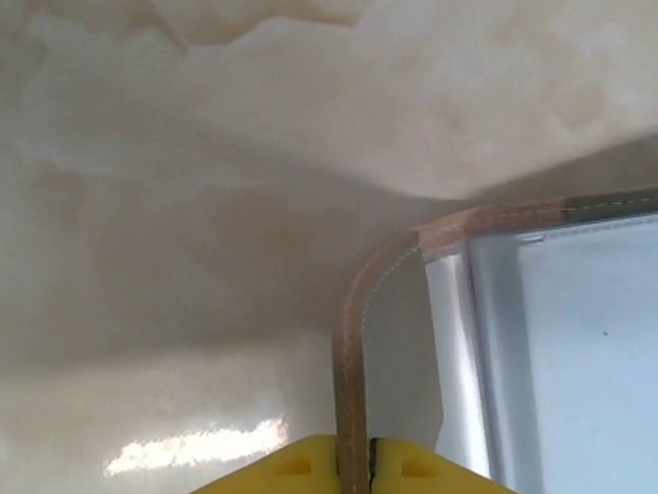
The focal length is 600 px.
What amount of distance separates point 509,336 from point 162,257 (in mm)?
76

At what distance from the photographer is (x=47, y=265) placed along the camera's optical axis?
0.411ft

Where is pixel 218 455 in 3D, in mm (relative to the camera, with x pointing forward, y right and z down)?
(137, -25, 48)

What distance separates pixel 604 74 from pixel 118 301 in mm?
118

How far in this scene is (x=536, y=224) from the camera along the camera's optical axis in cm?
12.7

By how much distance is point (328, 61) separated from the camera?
124 millimetres

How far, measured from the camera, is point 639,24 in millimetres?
130

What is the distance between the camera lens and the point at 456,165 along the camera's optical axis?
0.131 metres

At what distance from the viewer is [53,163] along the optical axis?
0.400 feet

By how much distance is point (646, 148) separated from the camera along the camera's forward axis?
0.136 metres

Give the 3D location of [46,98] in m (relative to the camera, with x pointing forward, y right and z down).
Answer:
(0.120, -0.056, -0.029)

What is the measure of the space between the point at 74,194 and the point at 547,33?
0.348ft

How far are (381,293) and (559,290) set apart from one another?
3.8 cm

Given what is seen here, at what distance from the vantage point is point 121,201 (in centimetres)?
12.5

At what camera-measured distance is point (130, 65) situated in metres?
0.120

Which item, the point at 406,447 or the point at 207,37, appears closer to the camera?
the point at 406,447

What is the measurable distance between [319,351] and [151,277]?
4.0 centimetres

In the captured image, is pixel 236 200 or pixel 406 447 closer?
pixel 406 447

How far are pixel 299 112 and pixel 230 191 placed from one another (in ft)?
0.072

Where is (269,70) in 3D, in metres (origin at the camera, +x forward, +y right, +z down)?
(0.123, -0.012, -0.036)

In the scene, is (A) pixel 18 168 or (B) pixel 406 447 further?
(A) pixel 18 168
